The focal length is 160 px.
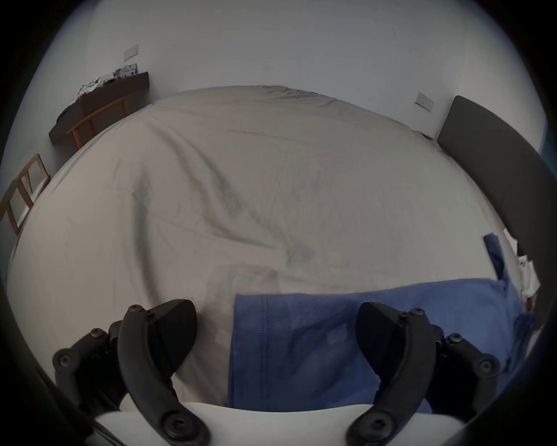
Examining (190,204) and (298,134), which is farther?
(298,134)

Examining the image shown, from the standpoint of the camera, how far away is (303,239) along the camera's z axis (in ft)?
0.410

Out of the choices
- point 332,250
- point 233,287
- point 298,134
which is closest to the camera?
point 233,287

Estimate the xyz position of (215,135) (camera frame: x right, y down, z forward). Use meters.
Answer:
(-0.104, -0.147, 0.236)

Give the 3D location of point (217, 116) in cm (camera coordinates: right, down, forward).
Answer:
(-14.2, -24.9, 31.3)

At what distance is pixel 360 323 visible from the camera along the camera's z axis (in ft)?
0.263

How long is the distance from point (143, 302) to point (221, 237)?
0.076 m

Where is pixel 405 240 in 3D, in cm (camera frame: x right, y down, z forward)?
(12.8, 1.7, 13.4)

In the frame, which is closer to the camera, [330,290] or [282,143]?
[330,290]

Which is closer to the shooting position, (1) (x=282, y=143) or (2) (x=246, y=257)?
(2) (x=246, y=257)

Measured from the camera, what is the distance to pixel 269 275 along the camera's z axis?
4.08 inches

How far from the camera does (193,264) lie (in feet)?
0.335

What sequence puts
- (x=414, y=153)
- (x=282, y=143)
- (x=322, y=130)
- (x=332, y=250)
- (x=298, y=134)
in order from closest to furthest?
(x=332, y=250) → (x=282, y=143) → (x=298, y=134) → (x=322, y=130) → (x=414, y=153)

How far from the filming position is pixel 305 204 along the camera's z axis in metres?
0.149

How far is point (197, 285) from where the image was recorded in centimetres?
9.3

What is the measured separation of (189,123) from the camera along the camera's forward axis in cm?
28.1

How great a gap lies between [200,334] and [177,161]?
7.78 inches

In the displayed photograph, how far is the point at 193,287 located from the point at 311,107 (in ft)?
1.943

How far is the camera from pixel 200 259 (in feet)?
0.345

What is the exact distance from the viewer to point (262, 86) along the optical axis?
76.5 cm

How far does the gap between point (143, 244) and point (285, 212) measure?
0.124 meters

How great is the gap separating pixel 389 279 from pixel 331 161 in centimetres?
16.6

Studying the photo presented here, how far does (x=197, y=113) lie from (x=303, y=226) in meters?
0.427
